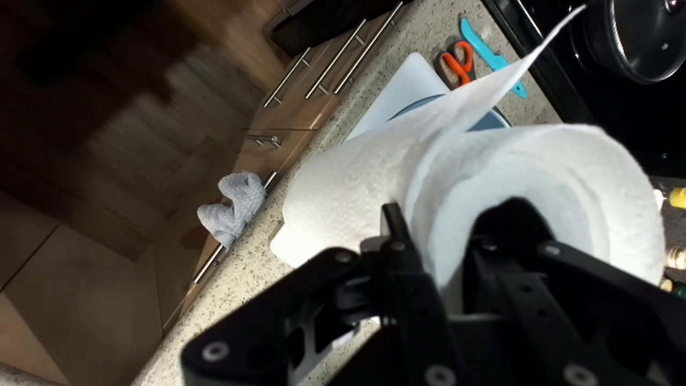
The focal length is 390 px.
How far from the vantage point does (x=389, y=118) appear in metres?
0.59

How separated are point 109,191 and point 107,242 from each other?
151 mm

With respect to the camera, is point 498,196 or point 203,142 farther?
point 203,142

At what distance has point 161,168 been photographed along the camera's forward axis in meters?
1.22

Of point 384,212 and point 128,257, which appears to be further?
point 128,257

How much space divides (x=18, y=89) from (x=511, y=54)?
1.20 metres

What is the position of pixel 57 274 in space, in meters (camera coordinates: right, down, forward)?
(-0.565, 0.158, 0.772)

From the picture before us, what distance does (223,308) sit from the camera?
0.52m

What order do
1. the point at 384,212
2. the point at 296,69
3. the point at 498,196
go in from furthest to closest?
the point at 296,69 > the point at 384,212 > the point at 498,196

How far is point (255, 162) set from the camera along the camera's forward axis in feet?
2.79

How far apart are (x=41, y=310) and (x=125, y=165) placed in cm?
63.6

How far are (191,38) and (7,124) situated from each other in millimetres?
535

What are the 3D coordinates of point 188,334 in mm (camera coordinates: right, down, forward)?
(-203, 182, 507)

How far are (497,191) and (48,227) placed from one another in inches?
44.80

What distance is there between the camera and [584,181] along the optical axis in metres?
0.15

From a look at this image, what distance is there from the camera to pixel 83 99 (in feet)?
3.61

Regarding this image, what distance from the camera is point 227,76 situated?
1.27m

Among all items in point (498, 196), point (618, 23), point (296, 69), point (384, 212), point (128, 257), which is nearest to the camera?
point (498, 196)

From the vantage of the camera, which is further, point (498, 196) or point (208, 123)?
point (208, 123)

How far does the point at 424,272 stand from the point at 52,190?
1292mm

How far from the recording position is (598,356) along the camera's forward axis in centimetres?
7.4

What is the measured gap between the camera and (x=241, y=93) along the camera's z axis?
4.251 feet

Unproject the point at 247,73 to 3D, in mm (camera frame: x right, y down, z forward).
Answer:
(-322, -398, 1297)
